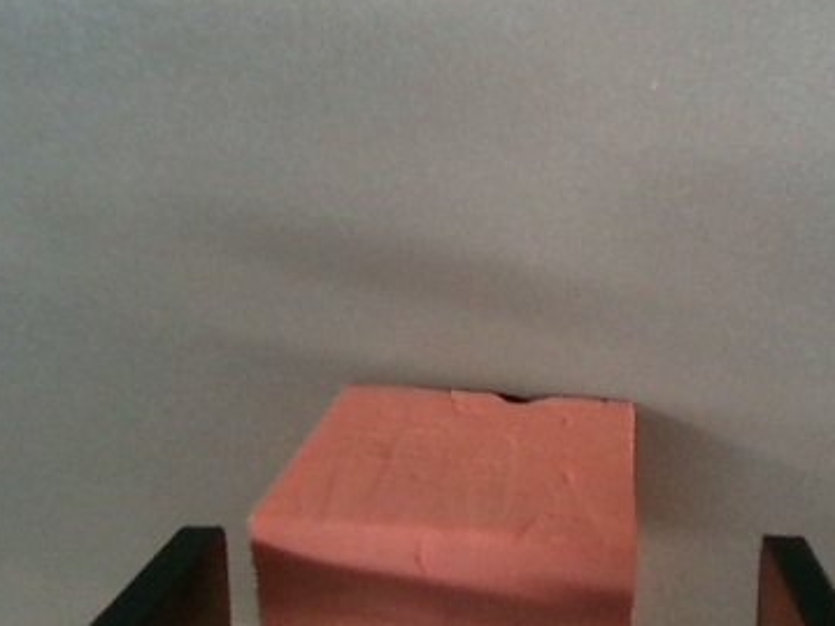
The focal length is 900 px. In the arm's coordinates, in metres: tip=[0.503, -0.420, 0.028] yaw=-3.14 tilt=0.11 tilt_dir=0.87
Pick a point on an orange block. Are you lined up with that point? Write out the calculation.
Orange block: pixel (447, 587)
Where the gripper would land: (495, 586)
Gap right in the image ≈ -0.003 m
Gap up in the image ≈ 0.017 m
Image right, in the arm's axes = (cos(yaw), sin(yaw)) = (cos(-3.14), sin(-3.14)) = (-1.000, -0.002)
Image up, in the arm's axes = (-sin(yaw), cos(yaw)) = (0.002, -1.000)
Move = gap right * image right + gap up * image up = -0.003 * (-1.000, -0.002) + 0.017 * (0.002, -1.000) = (0.003, -0.017) m
Target = tip + move = (0.503, -0.420) + (0.003, -0.017) = (0.506, -0.437) m
Length of the move = sqrt(0.003^2 + (-0.017)^2) = 0.017 m
Lined up (within 0.02 m)? 0.017 < 0.02, so yes
